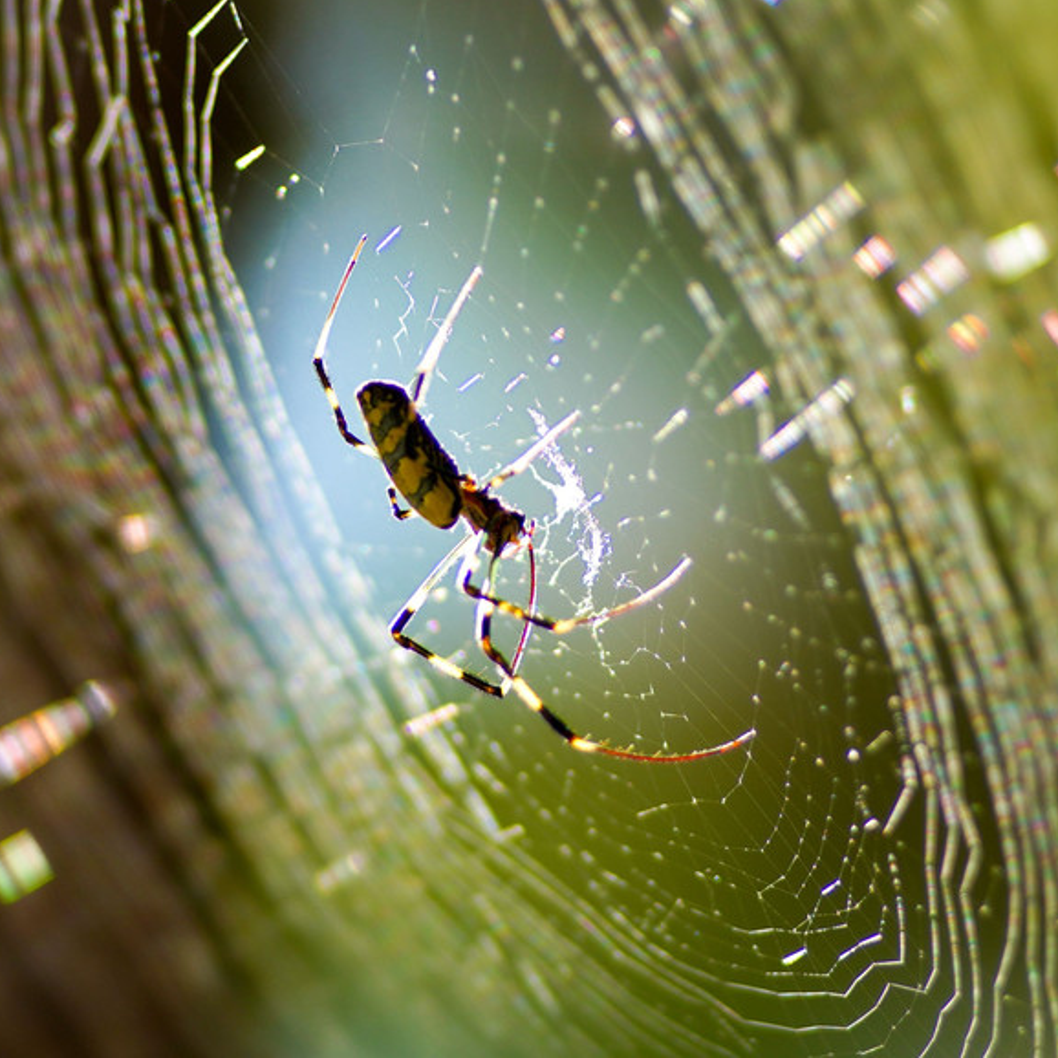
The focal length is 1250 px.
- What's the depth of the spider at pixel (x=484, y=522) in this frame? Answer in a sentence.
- The depth is 15.3 centimeters.
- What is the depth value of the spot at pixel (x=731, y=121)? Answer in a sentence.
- The depth is 14.8 centimeters.
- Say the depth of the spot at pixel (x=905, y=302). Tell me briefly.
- Roughly 15.1 centimeters.
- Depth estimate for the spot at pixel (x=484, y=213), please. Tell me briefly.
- Looks like 14.5 centimeters.
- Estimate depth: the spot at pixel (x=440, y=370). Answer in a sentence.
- The spot at pixel (x=440, y=370) sits about 14.8 centimeters away.
